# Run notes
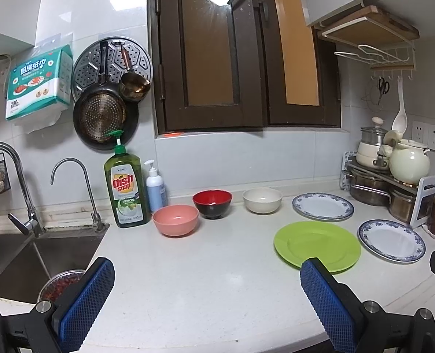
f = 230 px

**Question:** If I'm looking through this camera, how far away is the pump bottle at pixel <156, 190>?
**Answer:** about 669 mm

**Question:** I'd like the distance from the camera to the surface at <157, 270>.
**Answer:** about 444 mm

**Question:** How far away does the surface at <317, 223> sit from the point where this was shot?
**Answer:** about 568 mm

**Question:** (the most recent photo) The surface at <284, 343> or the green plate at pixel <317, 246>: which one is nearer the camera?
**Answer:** the surface at <284, 343>

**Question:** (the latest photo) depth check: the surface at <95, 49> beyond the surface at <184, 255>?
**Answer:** yep

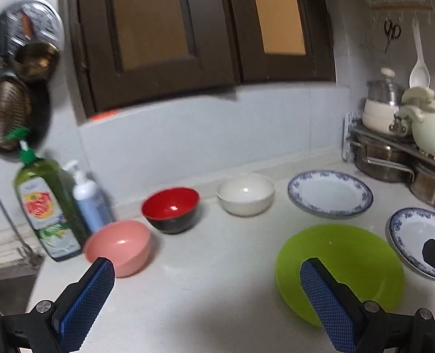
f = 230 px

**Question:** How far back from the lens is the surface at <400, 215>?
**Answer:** about 362 mm

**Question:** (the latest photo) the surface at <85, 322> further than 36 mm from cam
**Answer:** yep

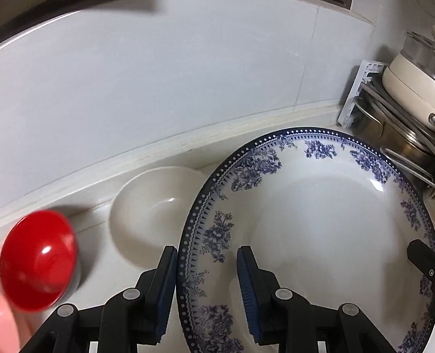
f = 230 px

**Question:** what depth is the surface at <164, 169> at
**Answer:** about 260 mm

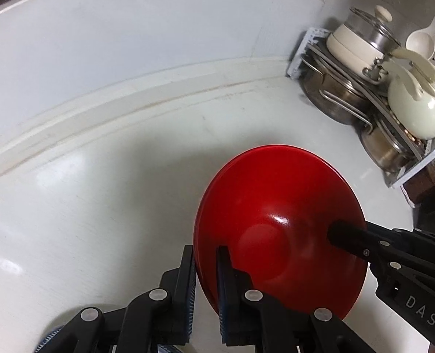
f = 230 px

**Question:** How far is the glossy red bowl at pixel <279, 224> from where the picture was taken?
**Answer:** about 166 mm

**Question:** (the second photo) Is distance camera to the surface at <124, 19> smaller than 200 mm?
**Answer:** nope

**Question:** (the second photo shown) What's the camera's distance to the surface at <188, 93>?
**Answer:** about 475 mm

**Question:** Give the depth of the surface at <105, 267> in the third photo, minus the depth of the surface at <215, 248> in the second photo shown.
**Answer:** -160 mm

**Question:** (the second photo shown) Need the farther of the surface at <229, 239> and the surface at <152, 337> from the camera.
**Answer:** the surface at <229, 239>

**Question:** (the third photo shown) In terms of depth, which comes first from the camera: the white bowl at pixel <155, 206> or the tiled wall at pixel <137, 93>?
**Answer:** the tiled wall

